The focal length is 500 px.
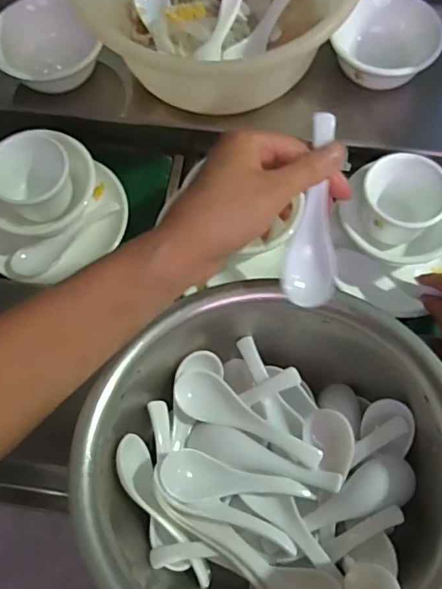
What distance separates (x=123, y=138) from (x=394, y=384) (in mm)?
581

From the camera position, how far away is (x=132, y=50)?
1.595 ft

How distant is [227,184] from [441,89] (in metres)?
0.459

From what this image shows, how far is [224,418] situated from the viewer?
37.5 cm

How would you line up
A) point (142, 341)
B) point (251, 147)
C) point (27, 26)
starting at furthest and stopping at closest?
1. point (27, 26)
2. point (142, 341)
3. point (251, 147)

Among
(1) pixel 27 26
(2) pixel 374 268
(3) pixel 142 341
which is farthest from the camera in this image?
(1) pixel 27 26

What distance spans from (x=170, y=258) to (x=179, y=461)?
14.8 centimetres

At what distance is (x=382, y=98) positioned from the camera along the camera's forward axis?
55.6 centimetres

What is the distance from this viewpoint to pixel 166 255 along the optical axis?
0.275 meters

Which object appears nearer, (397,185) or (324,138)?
(324,138)

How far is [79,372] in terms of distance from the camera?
0.300 m

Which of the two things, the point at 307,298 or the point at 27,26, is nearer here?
the point at 307,298

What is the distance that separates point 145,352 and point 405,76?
1.290ft

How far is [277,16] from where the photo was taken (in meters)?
0.566

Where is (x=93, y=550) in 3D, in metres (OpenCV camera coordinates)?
(-0.073, 0.146, 0.271)

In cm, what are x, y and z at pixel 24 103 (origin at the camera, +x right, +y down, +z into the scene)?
(-20.6, -19.7, 56.4)

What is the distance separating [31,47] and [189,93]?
0.179m

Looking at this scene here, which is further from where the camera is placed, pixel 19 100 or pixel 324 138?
pixel 19 100

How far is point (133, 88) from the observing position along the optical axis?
0.558 metres

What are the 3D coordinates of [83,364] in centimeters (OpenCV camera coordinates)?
(-8.2, 4.3, 29.8)

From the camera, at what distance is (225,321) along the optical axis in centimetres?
40.6

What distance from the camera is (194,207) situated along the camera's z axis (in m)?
0.282
